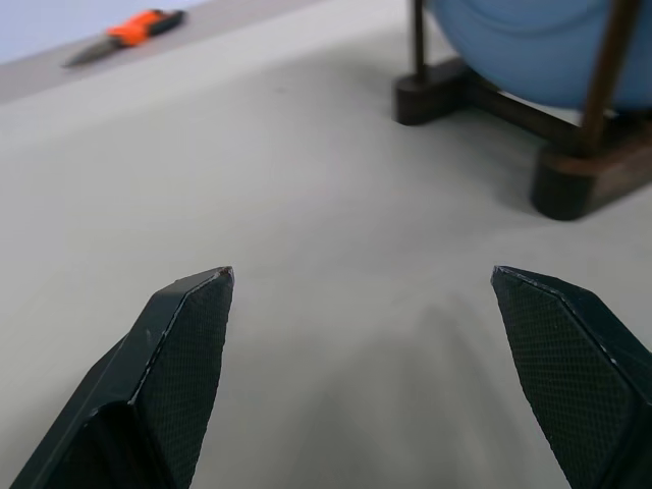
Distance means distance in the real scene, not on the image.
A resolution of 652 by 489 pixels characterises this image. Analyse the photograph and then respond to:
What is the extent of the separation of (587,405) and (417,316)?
0.177 feet

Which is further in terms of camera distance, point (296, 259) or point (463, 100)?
point (463, 100)

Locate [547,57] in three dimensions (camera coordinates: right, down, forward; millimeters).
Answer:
(77, -66, 139)

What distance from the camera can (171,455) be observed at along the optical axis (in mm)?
63

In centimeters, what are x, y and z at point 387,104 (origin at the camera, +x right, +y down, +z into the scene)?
(3.4, -8.0, 22.7)

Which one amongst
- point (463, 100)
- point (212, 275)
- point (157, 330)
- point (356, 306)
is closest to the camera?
point (157, 330)

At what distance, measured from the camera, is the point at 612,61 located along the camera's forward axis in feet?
0.39

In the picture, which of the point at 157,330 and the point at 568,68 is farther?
the point at 568,68

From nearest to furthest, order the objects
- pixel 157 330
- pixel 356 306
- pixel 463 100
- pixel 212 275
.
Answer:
1. pixel 157 330
2. pixel 212 275
3. pixel 356 306
4. pixel 463 100

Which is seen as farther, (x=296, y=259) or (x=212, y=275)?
(x=296, y=259)

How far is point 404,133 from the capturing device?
0.20 meters

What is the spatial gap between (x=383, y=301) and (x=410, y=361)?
2.2 cm

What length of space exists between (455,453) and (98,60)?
0.49 metres

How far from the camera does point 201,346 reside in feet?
0.26

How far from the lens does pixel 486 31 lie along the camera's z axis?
0.16 meters

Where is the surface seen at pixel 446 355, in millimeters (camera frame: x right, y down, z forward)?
(31, 29, 106)

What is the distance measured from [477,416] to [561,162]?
100 mm

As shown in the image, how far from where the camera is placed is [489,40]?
0.16 meters

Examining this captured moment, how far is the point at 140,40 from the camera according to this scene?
445mm

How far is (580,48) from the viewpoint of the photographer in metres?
0.13

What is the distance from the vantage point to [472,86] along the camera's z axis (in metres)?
0.21

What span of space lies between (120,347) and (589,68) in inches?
6.09
